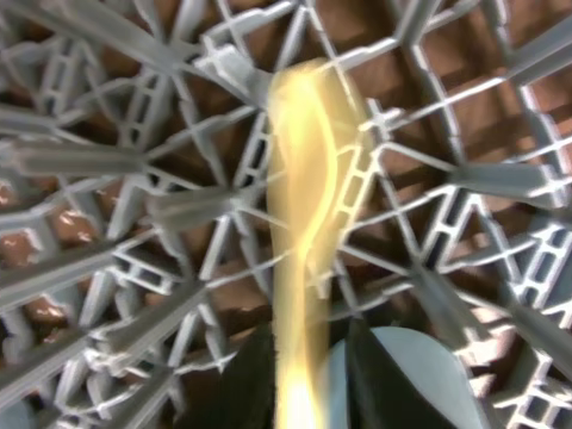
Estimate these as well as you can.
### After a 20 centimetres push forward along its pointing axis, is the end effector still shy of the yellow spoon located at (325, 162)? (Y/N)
N

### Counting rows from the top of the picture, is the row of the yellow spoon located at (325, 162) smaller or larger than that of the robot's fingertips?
Smaller

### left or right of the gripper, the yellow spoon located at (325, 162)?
Right

